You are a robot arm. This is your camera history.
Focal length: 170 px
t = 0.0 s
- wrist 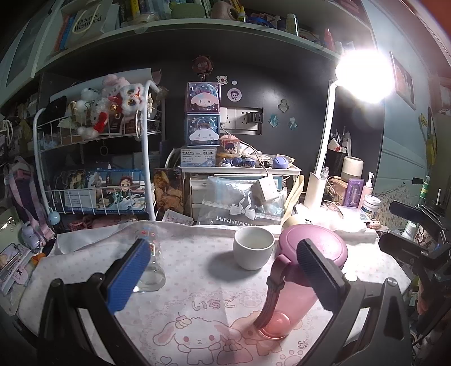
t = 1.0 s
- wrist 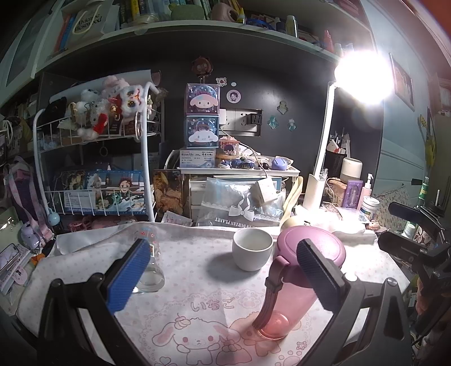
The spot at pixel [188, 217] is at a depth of 19.0 inches.
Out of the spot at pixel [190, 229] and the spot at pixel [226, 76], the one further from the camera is the spot at pixel [226, 76].
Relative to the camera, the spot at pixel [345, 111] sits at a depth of 22.5 inches.
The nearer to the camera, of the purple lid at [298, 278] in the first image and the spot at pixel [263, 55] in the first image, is the purple lid at [298, 278] in the first image.
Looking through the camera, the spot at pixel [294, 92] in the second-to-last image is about 22.0 inches away.
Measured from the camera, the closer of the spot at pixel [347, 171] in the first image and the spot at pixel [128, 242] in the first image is the spot at pixel [128, 242] in the first image.
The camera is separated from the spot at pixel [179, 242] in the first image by 15.5 inches.
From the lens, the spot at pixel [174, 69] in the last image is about 18.7 inches away.
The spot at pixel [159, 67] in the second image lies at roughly 18.2 inches from the camera.
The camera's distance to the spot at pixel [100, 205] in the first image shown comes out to 13.6 inches.
